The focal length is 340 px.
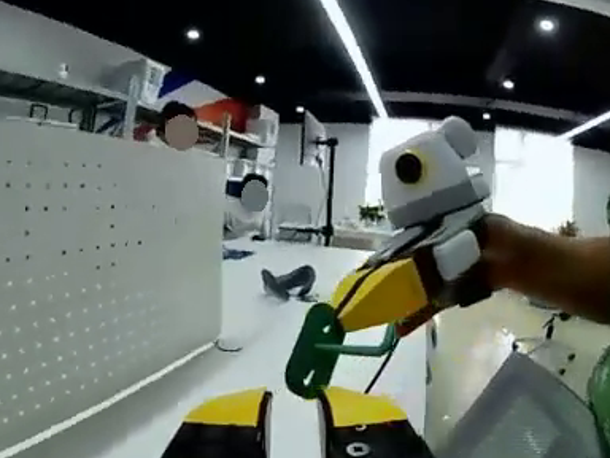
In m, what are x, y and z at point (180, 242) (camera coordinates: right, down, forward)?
(-0.204, 0.022, 0.524)

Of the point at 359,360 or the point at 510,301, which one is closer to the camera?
the point at 359,360

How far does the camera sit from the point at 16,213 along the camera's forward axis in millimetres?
252

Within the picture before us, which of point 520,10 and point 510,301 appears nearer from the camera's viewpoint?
point 520,10

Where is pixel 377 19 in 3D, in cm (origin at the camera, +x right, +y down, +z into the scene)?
(77.2, -215.8, 294.0)

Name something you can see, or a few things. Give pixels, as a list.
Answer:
- green metal hook [318,355]

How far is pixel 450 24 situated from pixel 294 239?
271.0 centimetres

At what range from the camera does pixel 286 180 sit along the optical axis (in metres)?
5.566

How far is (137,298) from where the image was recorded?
43.9cm

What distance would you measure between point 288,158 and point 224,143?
2.353 meters

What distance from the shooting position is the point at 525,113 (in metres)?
4.411

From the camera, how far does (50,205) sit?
0.963 ft

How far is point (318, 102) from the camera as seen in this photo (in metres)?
5.469

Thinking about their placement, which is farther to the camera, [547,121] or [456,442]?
[547,121]

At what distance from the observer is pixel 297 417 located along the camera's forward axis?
0.425 meters

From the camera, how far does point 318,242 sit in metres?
2.368

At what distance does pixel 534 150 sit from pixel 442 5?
3.515 metres

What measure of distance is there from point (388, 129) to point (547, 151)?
9.626 ft
